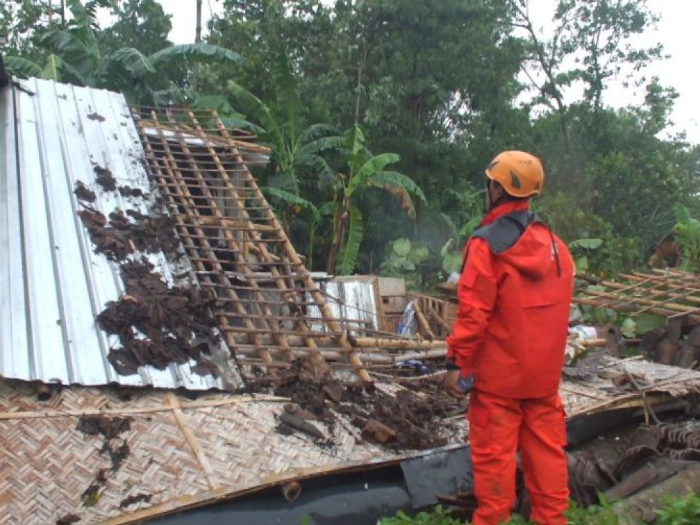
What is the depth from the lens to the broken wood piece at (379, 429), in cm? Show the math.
Edge pixels: (365, 422), (394, 438)
Real size across the view ≈ 18.2 cm
Size in the image = sqrt((394 - 365)^2 + (438 - 422)^2) = 33 px
Focal length ≈ 700 px
Depth = focal length * real size / size in the image = 700 * 18.2 / 33 = 386.1 cm
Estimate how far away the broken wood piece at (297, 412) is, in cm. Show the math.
Edge pixels: (283, 407), (314, 417)
Real size across the view ≈ 18.5 cm
Size in the image = sqrt((314 - 283)^2 + (417 - 407)^2) = 33 px
Depth = focal length * real size / size in the image = 700 * 18.5 / 33 = 392.4 cm
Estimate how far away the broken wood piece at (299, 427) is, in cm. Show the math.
Edge pixels: (277, 416), (325, 437)
Real size across the view ≈ 28.4 cm
Size in the image = sqrt((325 - 277)^2 + (437 - 416)^2) = 52 px
Depth = focal length * real size / size in the image = 700 * 28.4 / 52 = 382.3 cm
